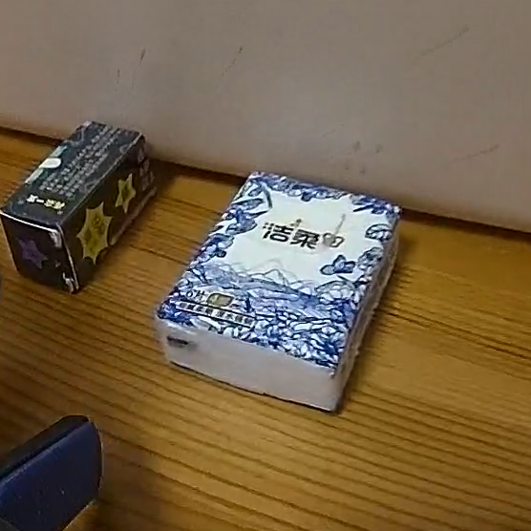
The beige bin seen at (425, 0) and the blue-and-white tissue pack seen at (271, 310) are 9cm apart.
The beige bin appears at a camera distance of 17cm.
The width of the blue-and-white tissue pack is 5cm.
